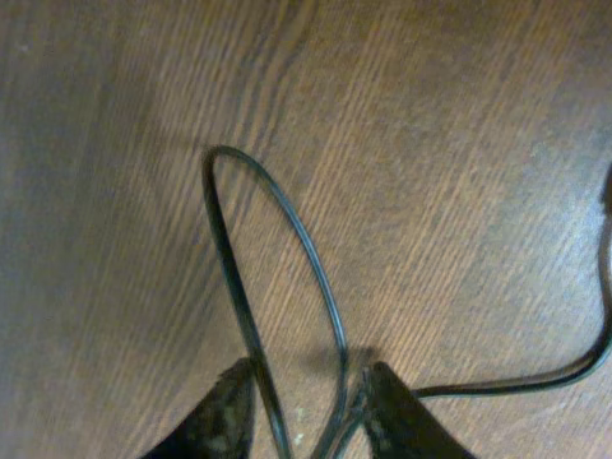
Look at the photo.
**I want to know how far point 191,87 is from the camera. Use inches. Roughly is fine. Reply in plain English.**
The camera sees point 191,87 at a depth of 8 inches.

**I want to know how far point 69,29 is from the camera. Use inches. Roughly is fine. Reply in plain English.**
The camera sees point 69,29 at a depth of 8 inches.

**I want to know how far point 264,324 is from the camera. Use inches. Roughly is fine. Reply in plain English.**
The camera sees point 264,324 at a depth of 8 inches.

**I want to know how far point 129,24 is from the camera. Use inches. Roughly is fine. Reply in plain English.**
The camera sees point 129,24 at a depth of 8 inches.

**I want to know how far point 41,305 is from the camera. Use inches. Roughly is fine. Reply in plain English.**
The camera sees point 41,305 at a depth of 9 inches.

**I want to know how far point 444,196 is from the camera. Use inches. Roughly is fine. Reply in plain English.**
The camera sees point 444,196 at a depth of 7 inches.

